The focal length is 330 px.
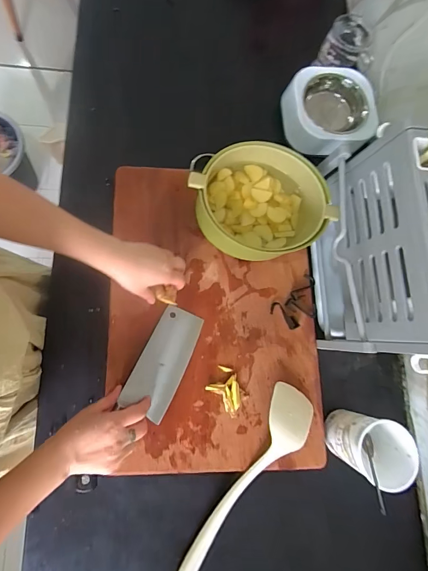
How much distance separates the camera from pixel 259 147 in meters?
0.523

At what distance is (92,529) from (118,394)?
19.6 centimetres

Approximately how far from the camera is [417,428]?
62.9cm

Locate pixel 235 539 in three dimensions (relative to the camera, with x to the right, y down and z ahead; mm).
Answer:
(23, 399, 597)

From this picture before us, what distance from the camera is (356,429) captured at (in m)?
0.542

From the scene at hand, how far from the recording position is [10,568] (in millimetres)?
1100

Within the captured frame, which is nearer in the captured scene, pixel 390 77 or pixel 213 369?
pixel 213 369

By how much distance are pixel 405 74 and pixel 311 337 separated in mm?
504

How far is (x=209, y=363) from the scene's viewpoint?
1.828 ft

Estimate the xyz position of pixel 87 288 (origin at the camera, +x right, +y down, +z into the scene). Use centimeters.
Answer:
(-22.1, 0.2, 54.8)

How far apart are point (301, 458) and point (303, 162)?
456 mm

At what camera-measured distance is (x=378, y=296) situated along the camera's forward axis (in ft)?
1.798

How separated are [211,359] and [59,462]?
0.836 feet

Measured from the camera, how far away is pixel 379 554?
63.3 centimetres

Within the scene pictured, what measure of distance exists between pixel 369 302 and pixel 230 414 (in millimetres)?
276

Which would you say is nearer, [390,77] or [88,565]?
[88,565]

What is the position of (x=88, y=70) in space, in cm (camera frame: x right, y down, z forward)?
(-36.8, -62.5, 85.7)

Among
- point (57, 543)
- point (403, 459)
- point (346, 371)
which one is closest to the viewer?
point (57, 543)

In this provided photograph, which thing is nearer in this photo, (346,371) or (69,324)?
(69,324)

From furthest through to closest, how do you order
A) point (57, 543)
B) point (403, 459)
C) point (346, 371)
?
point (346, 371), point (403, 459), point (57, 543)

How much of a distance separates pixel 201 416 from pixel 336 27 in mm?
761

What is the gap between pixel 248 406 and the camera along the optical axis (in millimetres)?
562

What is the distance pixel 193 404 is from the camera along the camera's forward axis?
54.2 cm
